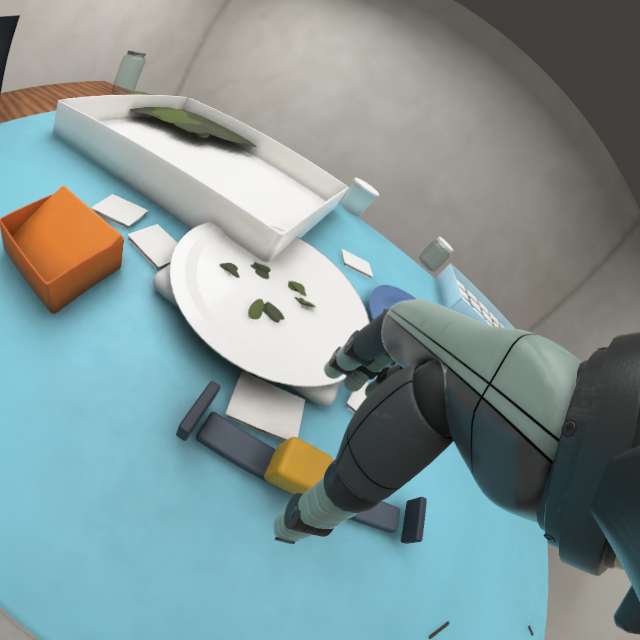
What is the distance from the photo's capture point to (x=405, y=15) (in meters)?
1.190

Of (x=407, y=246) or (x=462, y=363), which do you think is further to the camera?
(x=407, y=246)

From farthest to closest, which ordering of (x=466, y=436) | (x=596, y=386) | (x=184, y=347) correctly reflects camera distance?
1. (x=184, y=347)
2. (x=466, y=436)
3. (x=596, y=386)

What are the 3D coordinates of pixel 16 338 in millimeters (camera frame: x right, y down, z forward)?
(-317, 19, 167)

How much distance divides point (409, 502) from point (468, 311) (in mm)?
644

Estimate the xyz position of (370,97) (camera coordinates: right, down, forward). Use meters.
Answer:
(0.405, -1.786, 1.728)

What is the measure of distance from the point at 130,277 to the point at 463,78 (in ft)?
8.352

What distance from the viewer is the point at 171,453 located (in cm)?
21.5

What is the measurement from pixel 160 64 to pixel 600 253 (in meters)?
4.537

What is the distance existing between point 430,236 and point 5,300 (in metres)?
2.582

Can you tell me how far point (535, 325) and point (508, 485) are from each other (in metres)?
3.219

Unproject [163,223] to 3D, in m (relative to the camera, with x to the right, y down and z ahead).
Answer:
(-0.261, -0.161, 0.398)

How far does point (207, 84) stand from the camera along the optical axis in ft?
6.194

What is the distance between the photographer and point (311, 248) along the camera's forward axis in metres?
0.518

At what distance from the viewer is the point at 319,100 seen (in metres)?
1.837

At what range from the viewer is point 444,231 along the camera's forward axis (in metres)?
2.200

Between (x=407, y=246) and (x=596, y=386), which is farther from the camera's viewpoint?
(x=407, y=246)

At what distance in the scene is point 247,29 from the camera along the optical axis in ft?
4.904

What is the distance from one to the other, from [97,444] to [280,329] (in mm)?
249

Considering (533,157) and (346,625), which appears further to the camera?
(533,157)

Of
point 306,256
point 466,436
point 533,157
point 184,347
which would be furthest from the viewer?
point 533,157

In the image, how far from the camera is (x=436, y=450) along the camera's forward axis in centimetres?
8.3

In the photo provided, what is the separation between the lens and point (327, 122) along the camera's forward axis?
193.9cm
